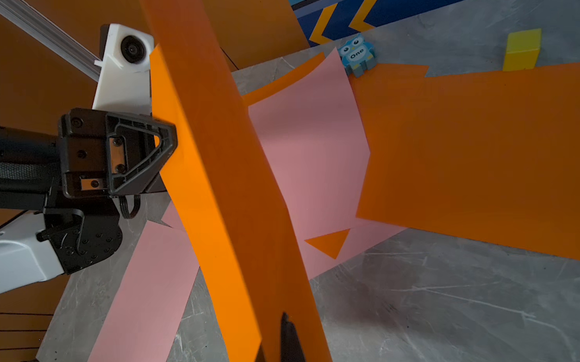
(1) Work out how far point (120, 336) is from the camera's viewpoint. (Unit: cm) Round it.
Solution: 48 centimetres
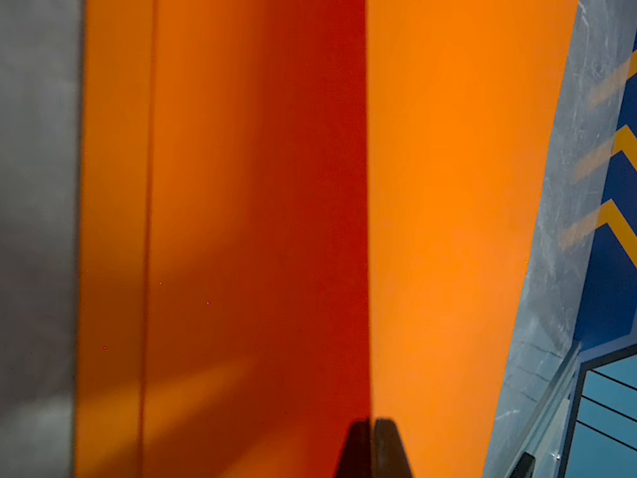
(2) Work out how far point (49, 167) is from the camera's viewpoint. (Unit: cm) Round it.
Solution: 6 centimetres
